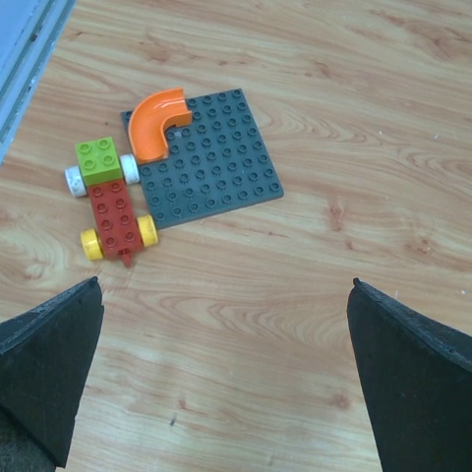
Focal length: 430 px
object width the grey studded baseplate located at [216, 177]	12 centimetres
